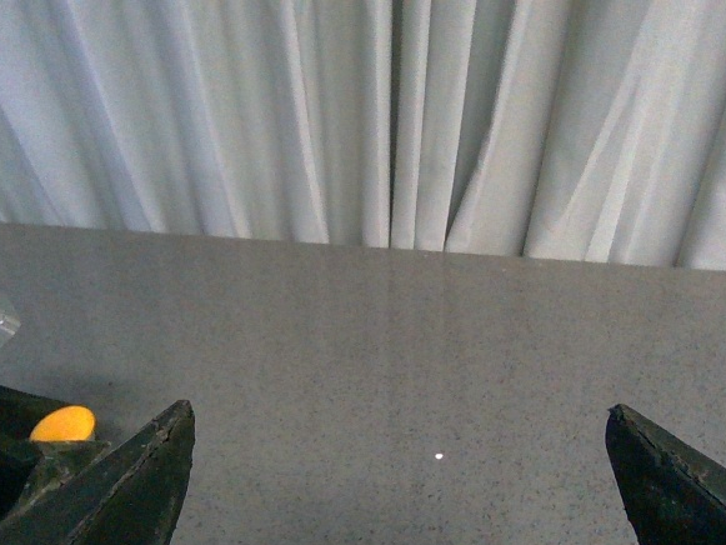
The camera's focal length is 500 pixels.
[request] From fingertips to the yellow button @ (73,424), what's the distance? No need to be exact. Write numbers in words.
[reply] Thirty centimetres
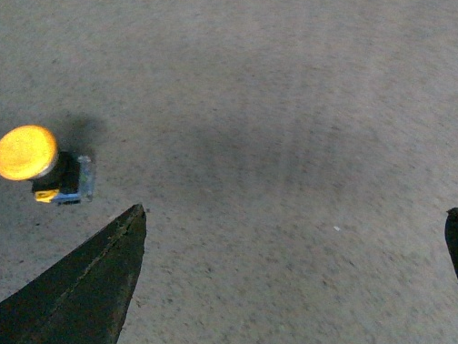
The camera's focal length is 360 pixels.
[request] From fingertips to the yellow button @ (26,150), what's the distance? No need to be exact. Write numbers in words.
[reply] Twenty-one centimetres
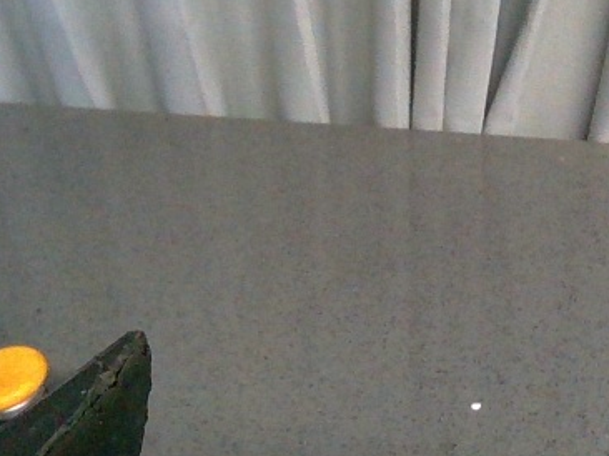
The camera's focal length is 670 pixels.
[request] From fingertips to the yellow button @ (7,376), what's the distance? No need to be exact. Write numbers in words.
[reply] Twenty-nine centimetres
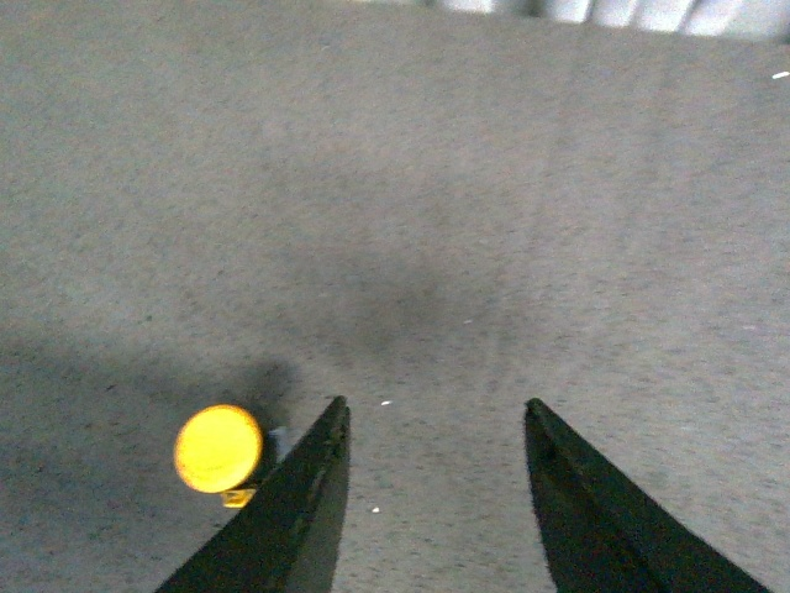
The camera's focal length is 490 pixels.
[request] From fingertips to the yellow button @ (220,441), what's the distance? No need to be exact. Write numbers in words.
[reply] Fifteen centimetres
